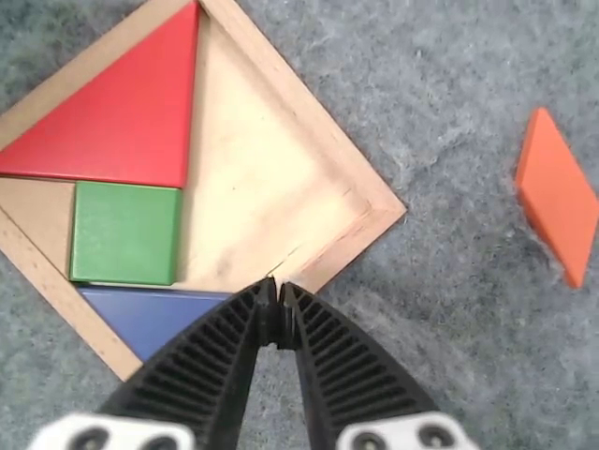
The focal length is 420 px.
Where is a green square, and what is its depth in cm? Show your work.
Position in the image: (126, 232)
Edge pixels: (72, 230), (178, 238)
Span in the image = √((178 - 72)² + (238 - 230)²) = 106 px
Real span ≈ 3.7 cm
Depth = focal length · real span / span in the image = 420 · 3.7 / 106 = 14.7 cm
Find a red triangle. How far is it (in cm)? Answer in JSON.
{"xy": [123, 122], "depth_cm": 15.7}
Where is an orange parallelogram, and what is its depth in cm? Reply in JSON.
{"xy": [559, 207], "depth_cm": 17.5}
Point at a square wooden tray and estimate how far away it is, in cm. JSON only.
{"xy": [301, 98], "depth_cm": 16.9}
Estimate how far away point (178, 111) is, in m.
0.160
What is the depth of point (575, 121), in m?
0.182
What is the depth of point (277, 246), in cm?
16.9
